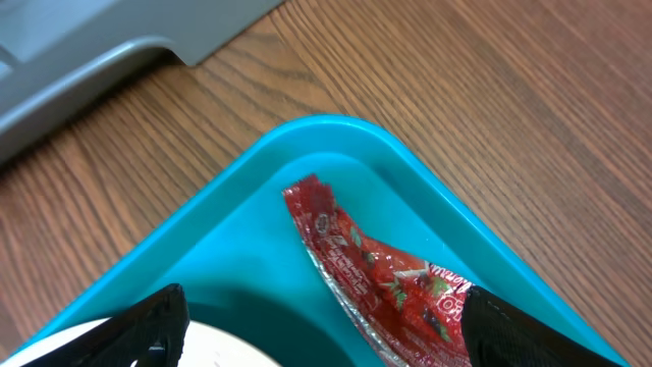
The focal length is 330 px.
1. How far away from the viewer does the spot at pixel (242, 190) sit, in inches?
6.5 in or so.
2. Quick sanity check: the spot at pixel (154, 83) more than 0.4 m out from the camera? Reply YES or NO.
NO
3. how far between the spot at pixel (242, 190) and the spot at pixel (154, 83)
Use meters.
Just about 0.083 m.
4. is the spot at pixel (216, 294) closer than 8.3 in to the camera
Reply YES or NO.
YES
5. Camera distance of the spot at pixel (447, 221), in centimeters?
Estimated at 16.2 cm.
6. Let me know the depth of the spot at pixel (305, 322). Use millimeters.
It's 158 mm away.
